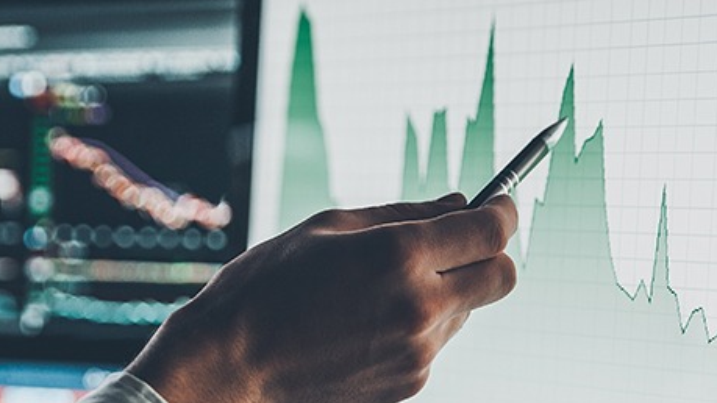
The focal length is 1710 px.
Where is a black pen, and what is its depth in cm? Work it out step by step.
Position in the image: (522, 163)
Opposite edges: (470, 208), (567, 121)
Apparent span = √((567 − 470)² + (208 − 121)²) = 130 px
Actual span ≈ 6.7 cm
Distance = focal length × actual span / apparent span = 1710 × 6.7 / 130 = 88.1 cm
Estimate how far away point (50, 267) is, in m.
1.543
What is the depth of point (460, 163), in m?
0.931
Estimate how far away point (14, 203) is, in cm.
156.8
